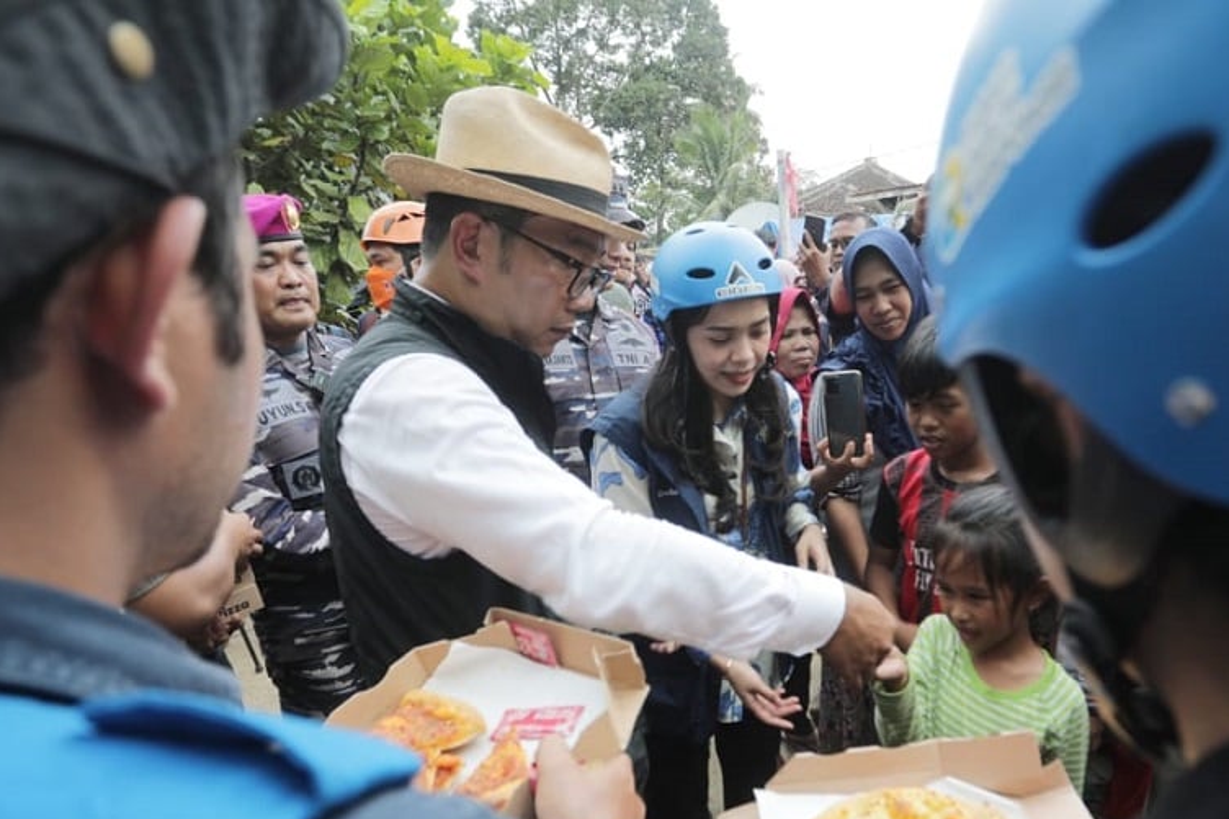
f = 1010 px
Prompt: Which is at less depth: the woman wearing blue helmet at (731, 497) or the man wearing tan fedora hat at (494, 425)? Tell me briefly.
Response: The man wearing tan fedora hat is the nearer one.

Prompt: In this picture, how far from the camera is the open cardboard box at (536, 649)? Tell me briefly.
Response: Around 45.3 inches.

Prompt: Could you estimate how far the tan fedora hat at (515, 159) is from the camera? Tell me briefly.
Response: It's about 47.4 inches away.

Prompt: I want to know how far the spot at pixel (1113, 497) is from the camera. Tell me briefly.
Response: Somewhere near 20.3 inches.

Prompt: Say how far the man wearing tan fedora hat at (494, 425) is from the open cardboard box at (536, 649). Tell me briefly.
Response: Just about 10.7 inches.

